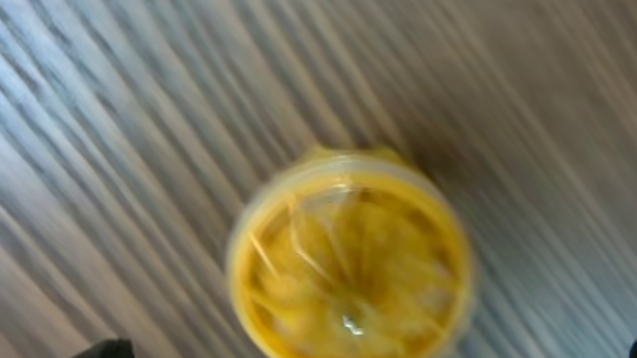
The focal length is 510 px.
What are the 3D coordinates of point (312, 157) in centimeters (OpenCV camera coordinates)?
(-0.1, -0.5, 12.1)

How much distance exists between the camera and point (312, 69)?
0.378 ft

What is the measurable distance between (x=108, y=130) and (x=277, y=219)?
0.163ft

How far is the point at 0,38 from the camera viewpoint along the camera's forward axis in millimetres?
118

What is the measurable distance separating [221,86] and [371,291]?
5.6 cm

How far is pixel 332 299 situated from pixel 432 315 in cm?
2.1

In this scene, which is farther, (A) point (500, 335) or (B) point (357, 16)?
(A) point (500, 335)

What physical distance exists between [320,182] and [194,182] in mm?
40

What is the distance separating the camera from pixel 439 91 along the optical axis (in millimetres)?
114

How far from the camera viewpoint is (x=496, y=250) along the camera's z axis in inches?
4.92

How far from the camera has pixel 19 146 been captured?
0.12 m

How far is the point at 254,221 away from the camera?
3.97 inches

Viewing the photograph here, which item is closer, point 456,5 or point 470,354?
point 456,5

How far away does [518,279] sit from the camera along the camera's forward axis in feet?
0.42

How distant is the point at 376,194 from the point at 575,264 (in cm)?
6.5

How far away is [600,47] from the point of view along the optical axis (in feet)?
0.36

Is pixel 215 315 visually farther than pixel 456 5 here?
Yes

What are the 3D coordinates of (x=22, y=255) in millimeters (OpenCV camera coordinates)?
(-72, 19, 134)

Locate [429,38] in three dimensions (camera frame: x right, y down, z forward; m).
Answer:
(0.025, -0.031, 0.111)

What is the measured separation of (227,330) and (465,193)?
7.1 cm

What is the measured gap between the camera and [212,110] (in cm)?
12.0
